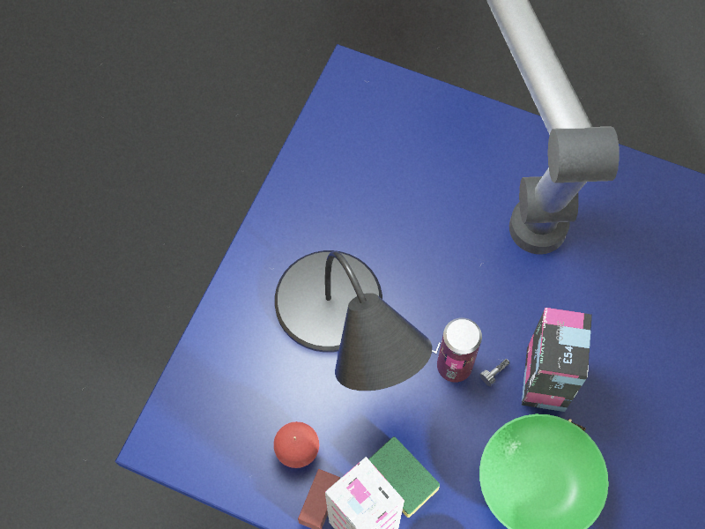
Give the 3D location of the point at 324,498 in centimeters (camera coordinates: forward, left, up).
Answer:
(139.9, 3.8, -32.2)

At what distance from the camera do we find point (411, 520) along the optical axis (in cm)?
142.2

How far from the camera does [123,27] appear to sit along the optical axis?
2.526m

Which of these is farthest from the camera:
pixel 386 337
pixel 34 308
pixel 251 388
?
pixel 34 308

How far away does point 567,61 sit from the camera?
2.479 meters

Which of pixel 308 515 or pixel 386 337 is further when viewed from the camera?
pixel 308 515

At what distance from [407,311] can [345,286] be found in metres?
0.101

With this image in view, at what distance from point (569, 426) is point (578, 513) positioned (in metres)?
0.120

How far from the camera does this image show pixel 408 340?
1.278 metres

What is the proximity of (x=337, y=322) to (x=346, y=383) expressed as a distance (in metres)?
0.245

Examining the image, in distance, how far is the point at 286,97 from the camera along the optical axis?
8.004ft

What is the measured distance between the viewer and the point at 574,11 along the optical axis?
2.540 m

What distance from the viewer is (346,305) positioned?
1.536 m

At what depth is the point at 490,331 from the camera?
153.7 centimetres

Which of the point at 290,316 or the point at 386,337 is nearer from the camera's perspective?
the point at 386,337

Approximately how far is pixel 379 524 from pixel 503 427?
283 millimetres

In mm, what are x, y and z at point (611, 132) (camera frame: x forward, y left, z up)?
(1271, -323, 164)
